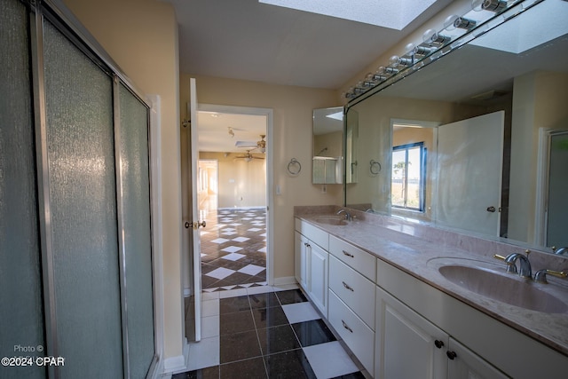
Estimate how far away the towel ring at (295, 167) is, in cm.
271.7
